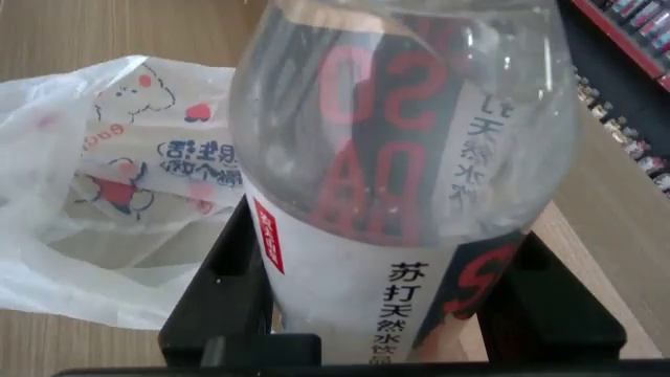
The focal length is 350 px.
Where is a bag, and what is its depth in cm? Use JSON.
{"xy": [121, 177], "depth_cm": 34.6}
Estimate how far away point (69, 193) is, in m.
0.311
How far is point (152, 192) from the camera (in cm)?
35.3
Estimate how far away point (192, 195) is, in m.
0.366
